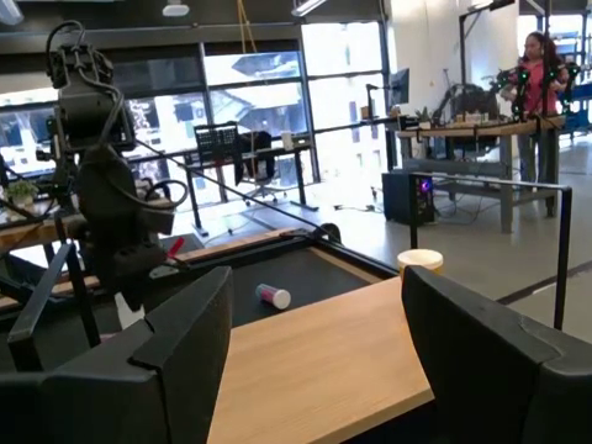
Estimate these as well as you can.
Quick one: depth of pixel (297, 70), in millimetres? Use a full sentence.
The range from the camera to pixel (297, 70) is 3845 millimetres.
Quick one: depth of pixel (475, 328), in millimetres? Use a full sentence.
The range from the camera to pixel (475, 328) is 73 millimetres.
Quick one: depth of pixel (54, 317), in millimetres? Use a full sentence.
The range from the camera to pixel (54, 317) is 659 millimetres.
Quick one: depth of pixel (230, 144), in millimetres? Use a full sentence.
The range from the camera to pixel (230, 144) is 3601 millimetres.
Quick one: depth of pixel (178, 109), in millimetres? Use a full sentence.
The range from the camera to pixel (178, 109) is 3543 millimetres.
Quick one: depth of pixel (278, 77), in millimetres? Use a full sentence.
The range from the camera to pixel (278, 77) is 3818 millimetres.
